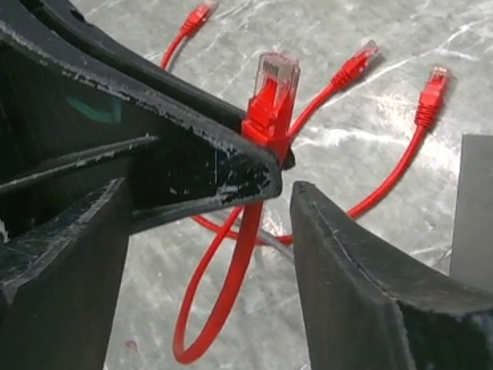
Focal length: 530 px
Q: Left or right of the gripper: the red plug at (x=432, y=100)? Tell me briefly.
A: The red plug at (x=432, y=100) lies to the gripper's right.
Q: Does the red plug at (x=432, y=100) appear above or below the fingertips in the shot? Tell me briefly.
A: In the shot, the red plug at (x=432, y=100) is above the fingertips.
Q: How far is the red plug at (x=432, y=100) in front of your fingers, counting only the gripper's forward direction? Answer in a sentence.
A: For the fingertips to be even with the red plug at (x=432, y=100), the arm must advance 0.157 m.
